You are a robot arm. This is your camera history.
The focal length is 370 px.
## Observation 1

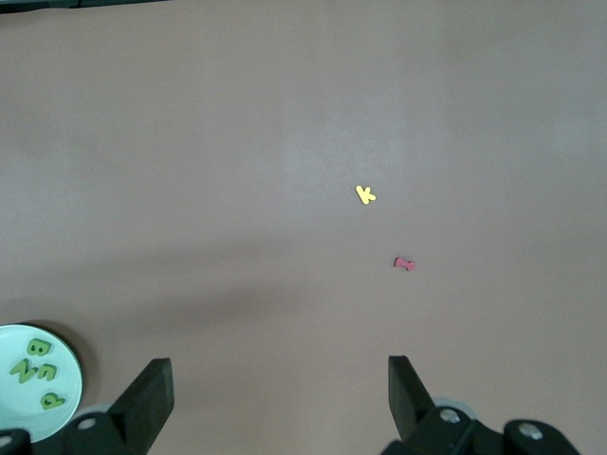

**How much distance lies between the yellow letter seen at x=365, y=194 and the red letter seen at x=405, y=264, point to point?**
5.5 inches

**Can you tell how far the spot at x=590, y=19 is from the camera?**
24.4 inches

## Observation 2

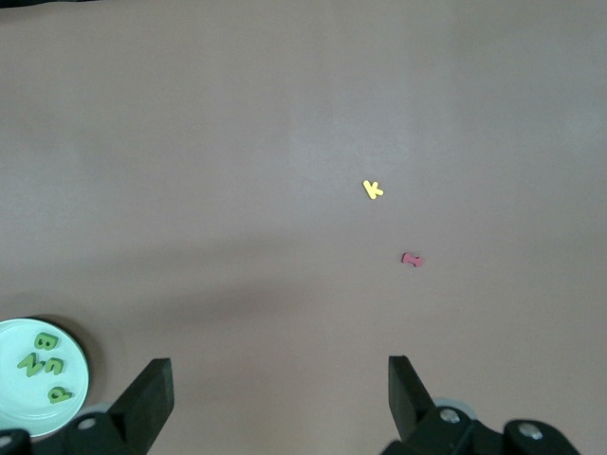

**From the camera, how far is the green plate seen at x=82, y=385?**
23.8 inches

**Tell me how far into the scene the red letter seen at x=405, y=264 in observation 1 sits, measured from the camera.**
24.9 inches

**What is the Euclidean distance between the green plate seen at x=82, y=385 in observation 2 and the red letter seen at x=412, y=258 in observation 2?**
23.3 inches

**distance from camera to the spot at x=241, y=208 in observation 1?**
24.1 inches

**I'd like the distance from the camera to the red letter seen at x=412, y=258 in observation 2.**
24.6 inches

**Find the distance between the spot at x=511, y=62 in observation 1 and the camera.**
24.4 inches

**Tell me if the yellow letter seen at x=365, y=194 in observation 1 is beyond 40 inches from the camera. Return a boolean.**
false

